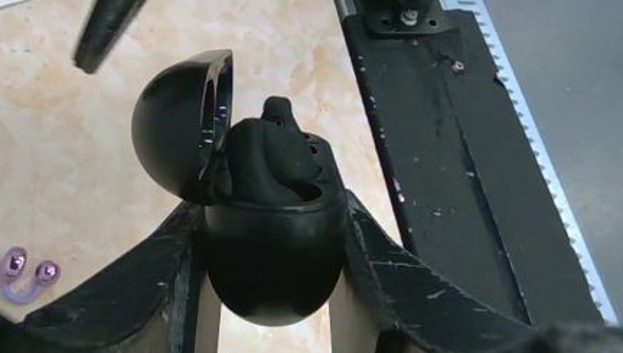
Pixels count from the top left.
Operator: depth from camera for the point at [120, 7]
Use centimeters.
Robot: 10.4 centimeters
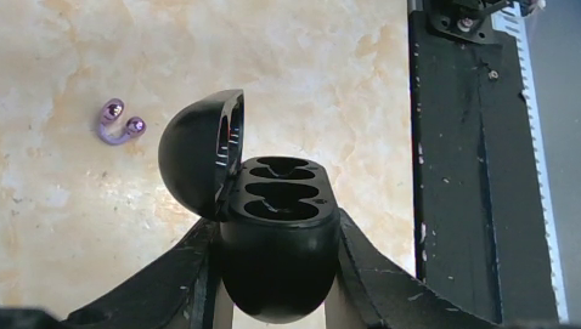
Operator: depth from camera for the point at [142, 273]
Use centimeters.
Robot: 9.7 centimeters
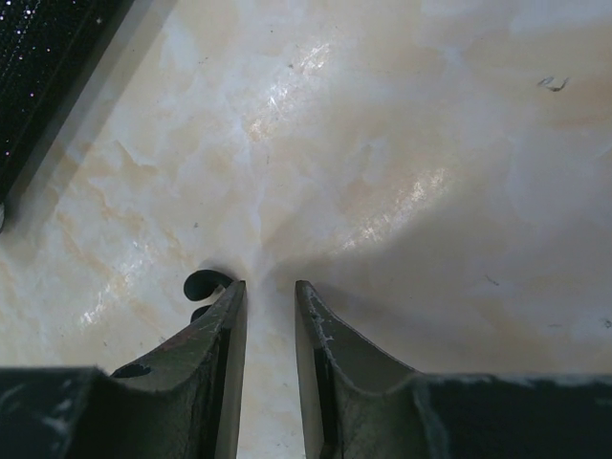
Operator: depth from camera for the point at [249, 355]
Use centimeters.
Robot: 16.6 centimeters
